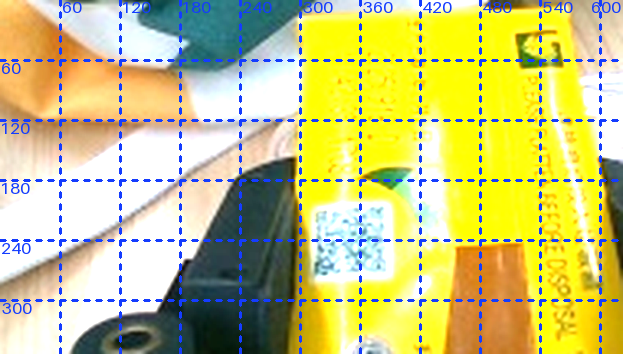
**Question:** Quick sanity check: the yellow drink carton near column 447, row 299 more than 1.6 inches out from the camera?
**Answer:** Yes

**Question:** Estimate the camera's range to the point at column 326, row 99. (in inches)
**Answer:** 3.6 inches

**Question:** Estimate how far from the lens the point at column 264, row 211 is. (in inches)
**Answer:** 3.3 inches

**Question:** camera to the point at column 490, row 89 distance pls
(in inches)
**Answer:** 3.5 inches

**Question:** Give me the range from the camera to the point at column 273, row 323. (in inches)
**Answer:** 2.8 inches

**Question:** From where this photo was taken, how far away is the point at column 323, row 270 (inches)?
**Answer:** 3.2 inches

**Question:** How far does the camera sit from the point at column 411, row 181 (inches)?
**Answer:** 3.3 inches

